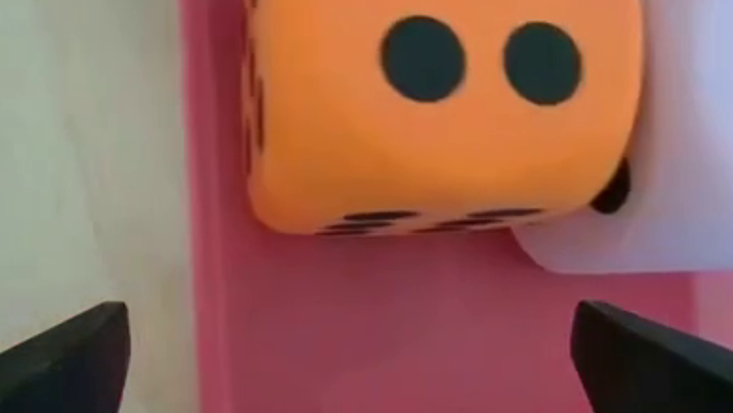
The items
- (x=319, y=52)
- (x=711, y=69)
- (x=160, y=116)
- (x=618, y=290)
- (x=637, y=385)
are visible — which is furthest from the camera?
(x=618, y=290)

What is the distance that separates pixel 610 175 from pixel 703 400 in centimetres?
6.6

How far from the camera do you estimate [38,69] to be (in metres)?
0.17

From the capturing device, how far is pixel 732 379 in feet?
0.26

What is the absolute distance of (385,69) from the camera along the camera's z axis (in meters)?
0.12

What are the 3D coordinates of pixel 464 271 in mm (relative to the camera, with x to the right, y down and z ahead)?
(31, 21, 202)

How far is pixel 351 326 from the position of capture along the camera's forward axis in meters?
0.19

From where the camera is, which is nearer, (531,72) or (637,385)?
(637,385)

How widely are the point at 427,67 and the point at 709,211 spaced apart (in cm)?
7.1

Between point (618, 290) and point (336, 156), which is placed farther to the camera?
point (618, 290)

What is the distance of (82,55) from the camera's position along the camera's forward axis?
17.8cm

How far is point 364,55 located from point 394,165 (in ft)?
0.07

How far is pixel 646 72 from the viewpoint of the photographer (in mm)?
142

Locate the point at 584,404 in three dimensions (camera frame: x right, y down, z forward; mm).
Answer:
(71, 65, 207)

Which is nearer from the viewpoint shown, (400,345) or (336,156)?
(336,156)

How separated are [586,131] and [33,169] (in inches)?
5.77

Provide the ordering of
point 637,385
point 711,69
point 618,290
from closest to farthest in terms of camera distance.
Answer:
point 637,385
point 711,69
point 618,290

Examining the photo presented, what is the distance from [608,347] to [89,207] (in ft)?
0.46

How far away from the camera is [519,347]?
0.20 metres

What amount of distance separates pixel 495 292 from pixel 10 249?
0.487ft

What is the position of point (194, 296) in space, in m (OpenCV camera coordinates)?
(-0.051, 0.027, 0.178)

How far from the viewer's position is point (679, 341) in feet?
0.30

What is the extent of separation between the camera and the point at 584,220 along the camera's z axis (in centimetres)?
16.3
